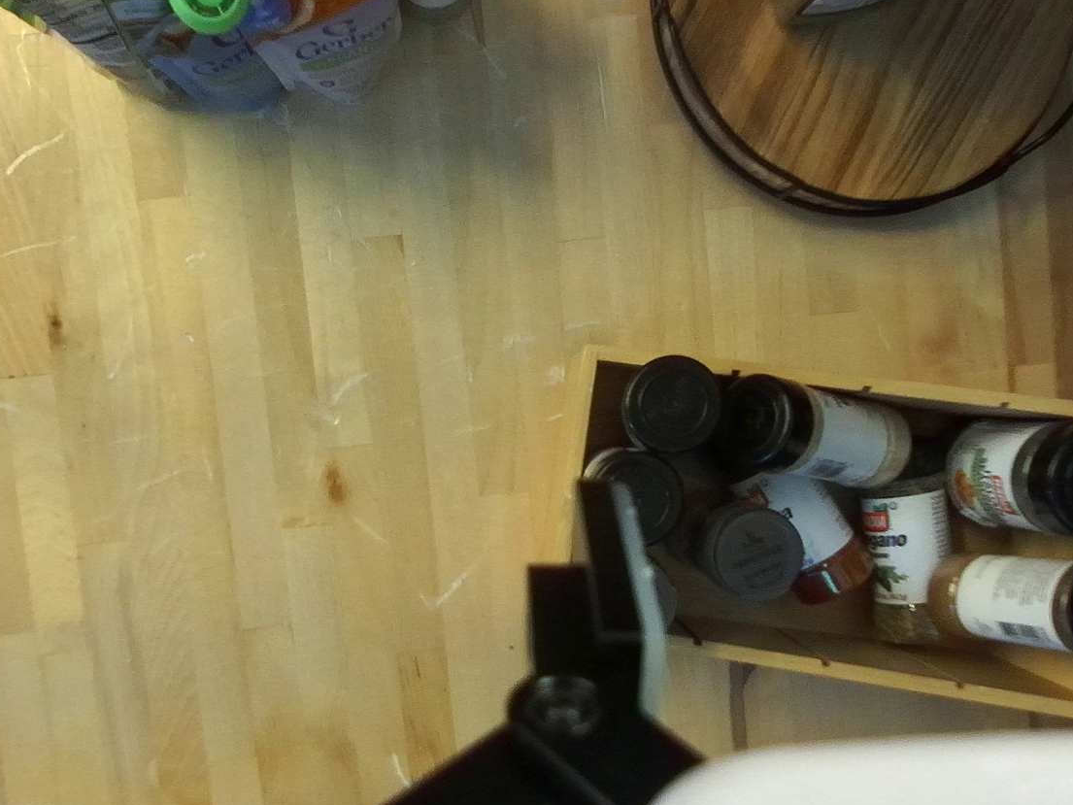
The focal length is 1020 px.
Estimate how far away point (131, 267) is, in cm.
55.9
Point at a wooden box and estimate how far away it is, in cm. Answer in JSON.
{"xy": [795, 636], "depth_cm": 55.5}
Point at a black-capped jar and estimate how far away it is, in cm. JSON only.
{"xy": [1048, 476], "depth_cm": 45.5}
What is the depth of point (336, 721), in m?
0.58
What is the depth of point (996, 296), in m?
0.58
